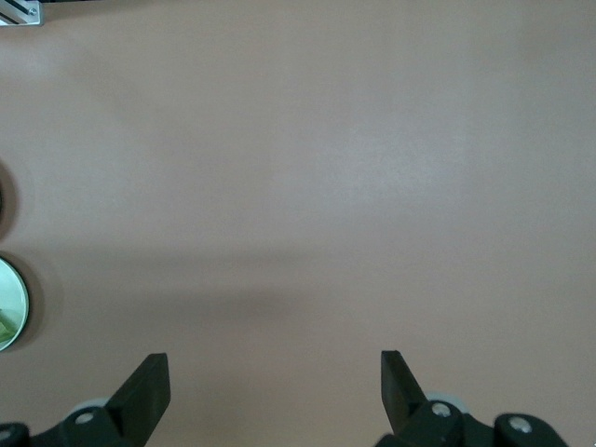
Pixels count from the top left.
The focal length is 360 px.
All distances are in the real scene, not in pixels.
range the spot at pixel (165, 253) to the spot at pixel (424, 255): 46 centimetres.
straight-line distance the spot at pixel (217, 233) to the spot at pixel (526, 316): 56 centimetres.
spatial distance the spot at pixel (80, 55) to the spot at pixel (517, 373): 95 centimetres.
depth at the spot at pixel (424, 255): 62 centimetres.
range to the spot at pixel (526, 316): 62 centimetres.
